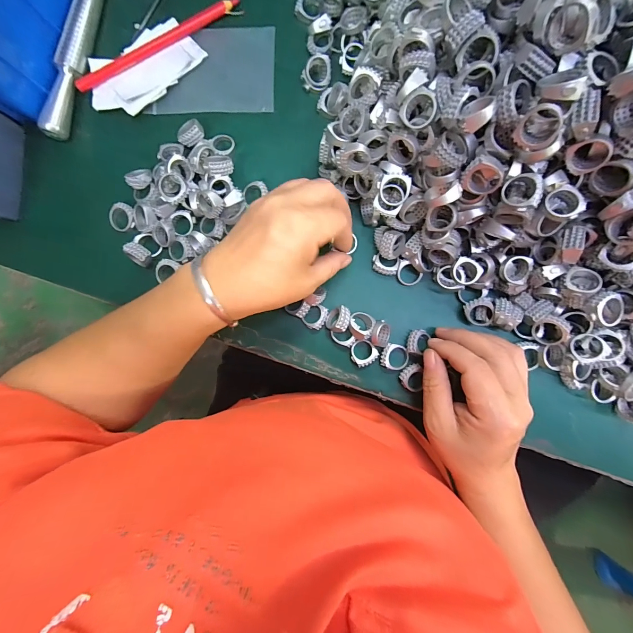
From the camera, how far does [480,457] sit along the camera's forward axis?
8.62 inches

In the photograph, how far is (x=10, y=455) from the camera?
14.0 centimetres

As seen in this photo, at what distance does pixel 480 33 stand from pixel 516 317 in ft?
0.65

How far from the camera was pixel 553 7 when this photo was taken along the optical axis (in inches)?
6.81

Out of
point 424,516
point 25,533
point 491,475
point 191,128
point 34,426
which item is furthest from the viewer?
point 191,128

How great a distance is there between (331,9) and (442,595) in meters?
0.44

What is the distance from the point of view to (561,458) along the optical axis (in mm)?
271

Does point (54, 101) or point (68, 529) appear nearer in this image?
point (68, 529)

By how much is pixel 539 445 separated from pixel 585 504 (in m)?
0.89

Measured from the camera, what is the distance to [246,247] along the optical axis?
0.644 feet

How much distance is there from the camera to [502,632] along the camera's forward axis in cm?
16.6

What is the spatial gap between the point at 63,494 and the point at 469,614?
20.8 centimetres

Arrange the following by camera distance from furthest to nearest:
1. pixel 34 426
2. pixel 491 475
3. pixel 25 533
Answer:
pixel 491 475 → pixel 34 426 → pixel 25 533

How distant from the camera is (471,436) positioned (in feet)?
0.72

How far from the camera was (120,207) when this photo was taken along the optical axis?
283 millimetres

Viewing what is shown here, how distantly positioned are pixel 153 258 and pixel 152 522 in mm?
223

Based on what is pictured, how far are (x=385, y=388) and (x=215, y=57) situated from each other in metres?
0.34

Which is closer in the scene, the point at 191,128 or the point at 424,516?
the point at 424,516

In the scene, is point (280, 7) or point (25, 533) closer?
point (25, 533)

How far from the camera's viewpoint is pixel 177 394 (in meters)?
0.42

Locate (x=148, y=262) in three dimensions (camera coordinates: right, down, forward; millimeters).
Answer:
(-154, -49, 283)

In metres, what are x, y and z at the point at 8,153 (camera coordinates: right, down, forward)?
(-0.278, -0.147, 0.279)

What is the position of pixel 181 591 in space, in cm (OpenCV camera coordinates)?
(-5.0, 10.2, 11.5)
